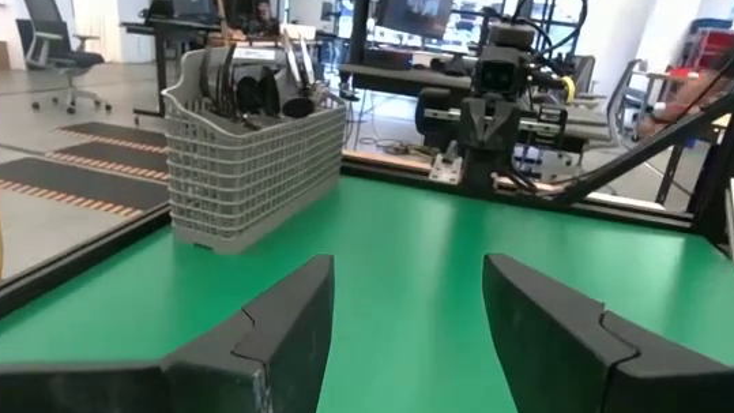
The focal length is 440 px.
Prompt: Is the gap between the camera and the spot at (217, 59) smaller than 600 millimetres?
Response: yep

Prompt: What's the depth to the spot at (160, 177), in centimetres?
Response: roughly 292.3 centimetres

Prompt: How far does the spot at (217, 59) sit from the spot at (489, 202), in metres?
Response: roughly 0.466 metres

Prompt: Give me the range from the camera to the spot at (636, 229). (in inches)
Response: roughly 26.6 inches

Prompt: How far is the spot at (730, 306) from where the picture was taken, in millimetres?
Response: roughly 487 millimetres

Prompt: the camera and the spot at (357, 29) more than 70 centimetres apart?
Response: yep

